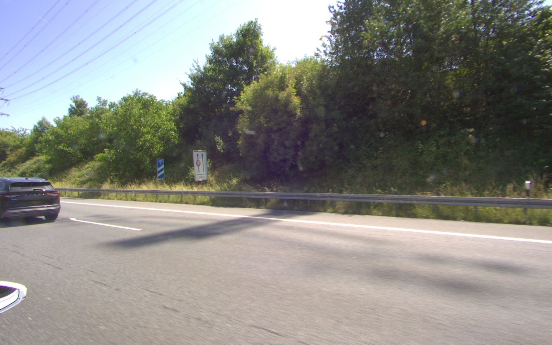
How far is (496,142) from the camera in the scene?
15.0m

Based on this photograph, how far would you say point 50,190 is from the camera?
33.1 ft

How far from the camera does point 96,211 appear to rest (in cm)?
1346

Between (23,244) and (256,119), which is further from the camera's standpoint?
(256,119)

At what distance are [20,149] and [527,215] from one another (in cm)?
7519

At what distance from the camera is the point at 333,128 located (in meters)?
18.0

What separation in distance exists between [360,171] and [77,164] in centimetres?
4203

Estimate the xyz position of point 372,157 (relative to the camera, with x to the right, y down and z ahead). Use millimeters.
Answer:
(6047, -1224, 17690)

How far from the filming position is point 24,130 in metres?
77.5

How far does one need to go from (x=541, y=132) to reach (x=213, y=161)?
72.1ft

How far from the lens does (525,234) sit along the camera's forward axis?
25.1ft

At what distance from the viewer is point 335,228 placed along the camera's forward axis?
340 inches

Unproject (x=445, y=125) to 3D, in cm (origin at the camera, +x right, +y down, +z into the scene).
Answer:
(994, -298, 1662)

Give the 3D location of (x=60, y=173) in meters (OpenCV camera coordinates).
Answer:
(-29.42, -0.53, 38.54)

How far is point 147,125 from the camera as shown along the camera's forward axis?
2956cm

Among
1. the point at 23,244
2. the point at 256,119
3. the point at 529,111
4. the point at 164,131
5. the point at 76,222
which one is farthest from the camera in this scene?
the point at 164,131

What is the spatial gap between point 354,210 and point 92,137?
1572 inches

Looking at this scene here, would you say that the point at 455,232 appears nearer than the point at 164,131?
Yes

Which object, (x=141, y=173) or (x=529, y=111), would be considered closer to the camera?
(x=529, y=111)

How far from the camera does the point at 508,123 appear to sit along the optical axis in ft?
52.6

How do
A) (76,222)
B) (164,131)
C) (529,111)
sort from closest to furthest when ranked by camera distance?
(76,222) < (529,111) < (164,131)

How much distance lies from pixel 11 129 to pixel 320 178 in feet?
312

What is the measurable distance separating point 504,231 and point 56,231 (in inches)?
511
